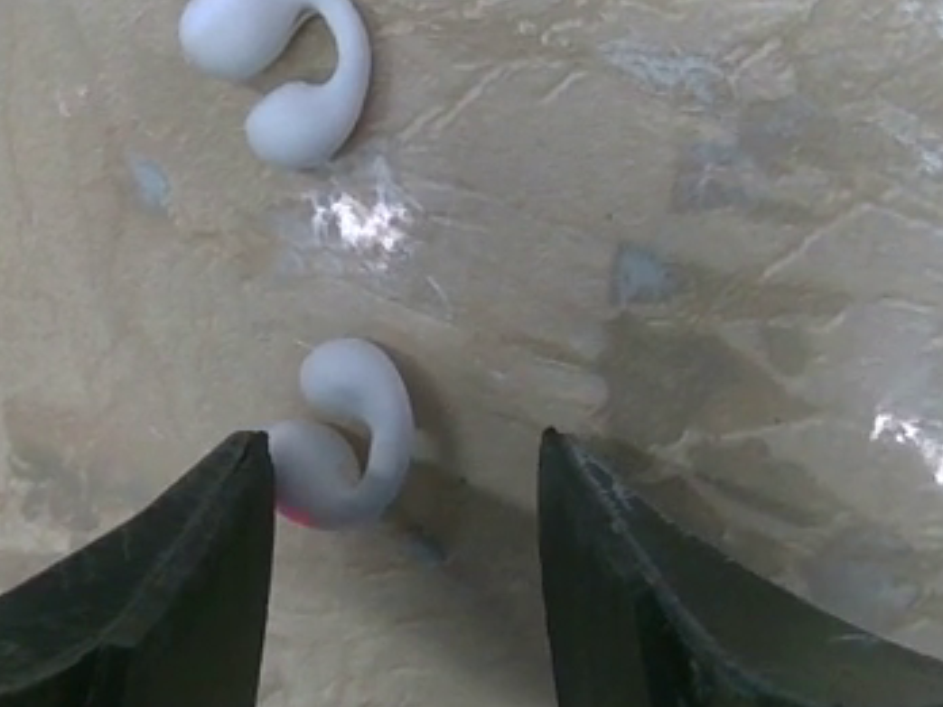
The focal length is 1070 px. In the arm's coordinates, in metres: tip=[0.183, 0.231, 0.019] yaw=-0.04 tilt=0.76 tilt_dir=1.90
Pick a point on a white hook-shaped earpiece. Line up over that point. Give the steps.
White hook-shaped earpiece: at (350, 380)
Spot straight below the gripper: (429, 437)
Error right in the image ~ -0.011 m
Error up in the image ~ 0.009 m
Image right, in the arm's axes = (cos(yaw), sin(yaw)) = (cos(-0.04), sin(-0.04)) = (0.999, -0.040)
Image up, in the arm's axes = (-sin(yaw), cos(yaw)) = (0.040, 0.999)
Move = error right * image right + error up * image up = -0.011 * (0.999, -0.040) + 0.009 * (0.040, 0.999) = (-0.011, 0.009) m
Target = tip + move = (0.183, 0.231) + (-0.011, 0.009) = (0.172, 0.240) m
Length of the move = sqrt((-0.011)**2 + 0.009**2) = 0.014 m
Lined up already (within 0.02 m)? 0.014 < 0.02, so yes
